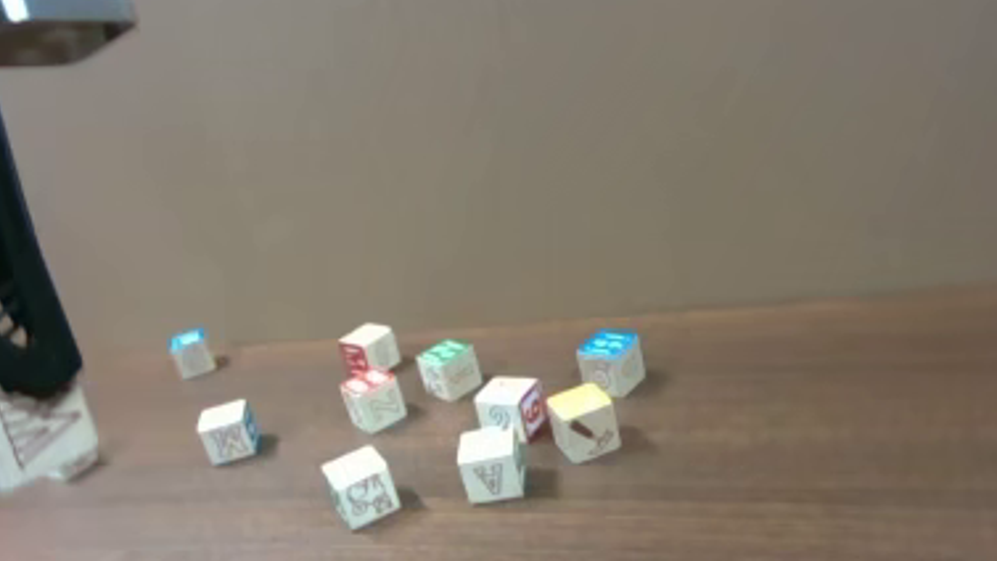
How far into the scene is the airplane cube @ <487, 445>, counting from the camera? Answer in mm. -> About 456 mm
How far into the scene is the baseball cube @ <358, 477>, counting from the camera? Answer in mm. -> About 457 mm
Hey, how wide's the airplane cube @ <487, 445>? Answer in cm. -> About 3.5 cm
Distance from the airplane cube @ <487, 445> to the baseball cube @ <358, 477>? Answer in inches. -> About 2.8 in
